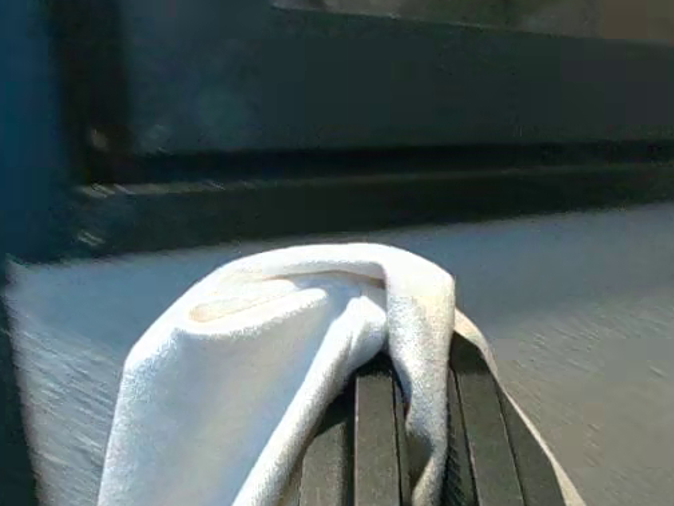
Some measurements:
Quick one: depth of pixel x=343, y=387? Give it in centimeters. 8.4 cm
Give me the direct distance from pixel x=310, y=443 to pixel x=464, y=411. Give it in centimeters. 2.2 cm
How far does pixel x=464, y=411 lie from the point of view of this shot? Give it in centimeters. 7.6 cm
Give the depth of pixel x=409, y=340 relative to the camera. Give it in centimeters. 8.1 cm
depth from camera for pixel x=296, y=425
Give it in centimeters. 8.1 cm
